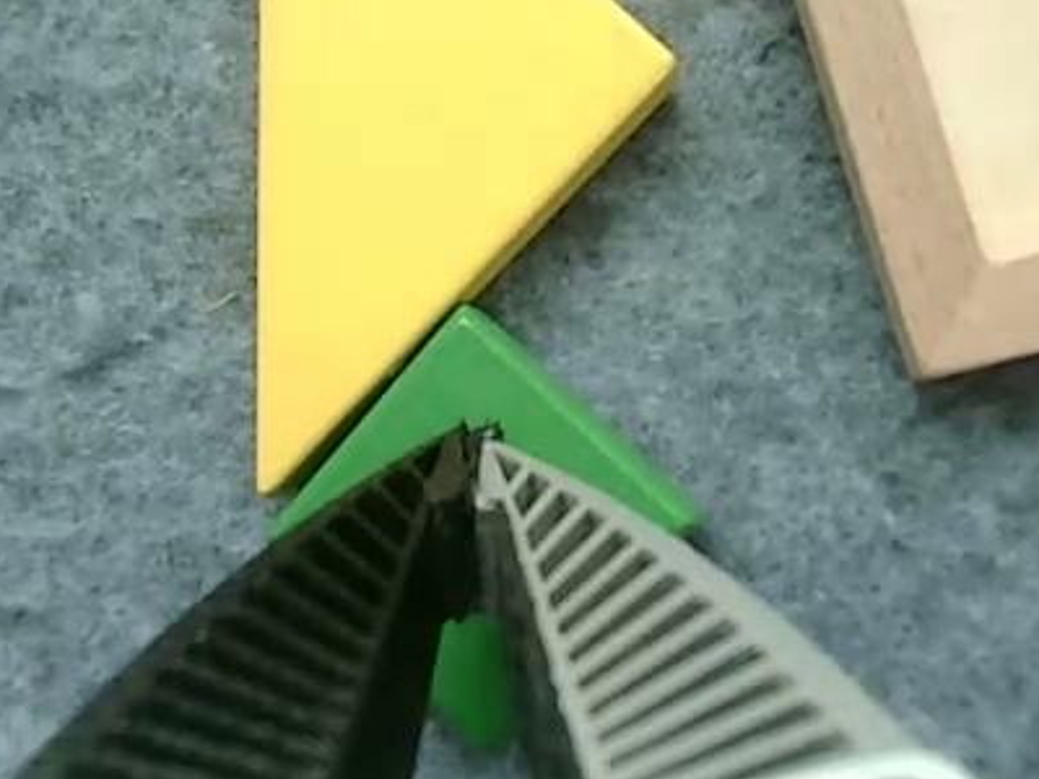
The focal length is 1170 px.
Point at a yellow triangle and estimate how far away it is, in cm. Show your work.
Pixel: (450, 76)
Edge pixels: (262, 94), (662, 97)
Size in pixels = sqrt((662 - 262)^2 + (97 - 94)^2) = 400 px
Actual size ≈ 4.8 cm
Depth = focal length * actual size / size in pixels = 1170 * 4.8 / 400 = 14.0 cm
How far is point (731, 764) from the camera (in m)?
0.080
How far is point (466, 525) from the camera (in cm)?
11.8
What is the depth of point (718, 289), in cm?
13.8
